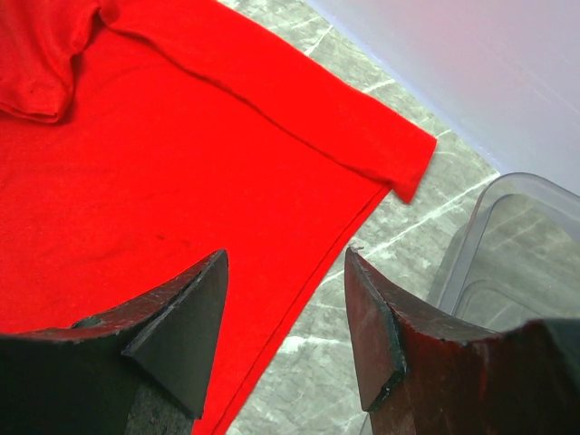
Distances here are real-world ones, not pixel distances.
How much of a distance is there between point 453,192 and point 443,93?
102 millimetres

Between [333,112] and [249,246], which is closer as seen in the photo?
[249,246]

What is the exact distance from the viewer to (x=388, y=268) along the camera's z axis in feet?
1.100

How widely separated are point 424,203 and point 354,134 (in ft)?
0.321

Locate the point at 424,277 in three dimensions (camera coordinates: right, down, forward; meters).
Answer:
(0.121, 0.059, 0.337)

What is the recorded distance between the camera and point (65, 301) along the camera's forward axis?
11.63 inches

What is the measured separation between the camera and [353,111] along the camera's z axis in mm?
361

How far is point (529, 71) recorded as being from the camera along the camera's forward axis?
286 millimetres

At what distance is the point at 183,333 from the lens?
0.093m

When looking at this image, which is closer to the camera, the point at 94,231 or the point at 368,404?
the point at 368,404

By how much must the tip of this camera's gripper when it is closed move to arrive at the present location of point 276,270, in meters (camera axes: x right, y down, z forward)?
(-0.013, 0.031, 0.173)

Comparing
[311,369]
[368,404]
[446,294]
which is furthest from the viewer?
[446,294]

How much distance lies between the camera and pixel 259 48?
0.368 m

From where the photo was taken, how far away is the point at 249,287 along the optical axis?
1.036ft

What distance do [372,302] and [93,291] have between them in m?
0.287

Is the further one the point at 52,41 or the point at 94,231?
the point at 52,41

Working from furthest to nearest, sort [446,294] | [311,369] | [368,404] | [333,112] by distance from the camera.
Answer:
1. [333,112]
2. [446,294]
3. [311,369]
4. [368,404]

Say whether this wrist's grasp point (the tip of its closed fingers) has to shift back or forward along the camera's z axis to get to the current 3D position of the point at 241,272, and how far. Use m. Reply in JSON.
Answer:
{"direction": "forward", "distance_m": 0.169}

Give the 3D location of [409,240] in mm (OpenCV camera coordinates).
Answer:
(108, 25, 344)

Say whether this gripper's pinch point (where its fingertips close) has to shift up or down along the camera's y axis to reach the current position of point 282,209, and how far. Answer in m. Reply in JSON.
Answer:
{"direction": "up", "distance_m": 0.024}

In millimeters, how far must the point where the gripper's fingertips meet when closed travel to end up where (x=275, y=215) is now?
187

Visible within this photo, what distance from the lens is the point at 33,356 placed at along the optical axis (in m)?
0.045

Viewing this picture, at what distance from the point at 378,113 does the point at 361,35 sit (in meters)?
0.097

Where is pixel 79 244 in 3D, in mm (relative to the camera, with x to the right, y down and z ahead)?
(-190, 25, 309)

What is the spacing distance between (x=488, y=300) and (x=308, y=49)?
12.40 inches

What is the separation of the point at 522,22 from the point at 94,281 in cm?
39.9

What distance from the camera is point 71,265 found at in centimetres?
30.4
